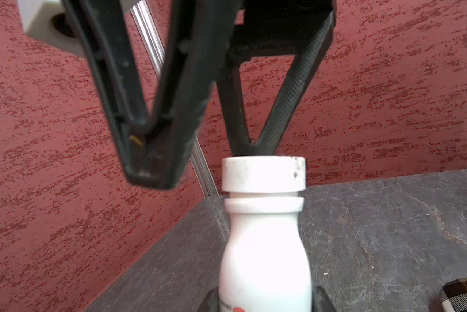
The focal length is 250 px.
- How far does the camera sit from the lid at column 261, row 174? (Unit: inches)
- 3.2in
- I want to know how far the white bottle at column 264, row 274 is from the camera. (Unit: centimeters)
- 7.6cm
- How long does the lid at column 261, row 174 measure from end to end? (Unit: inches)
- 1.1in
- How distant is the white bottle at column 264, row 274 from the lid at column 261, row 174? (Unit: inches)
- 1.1in
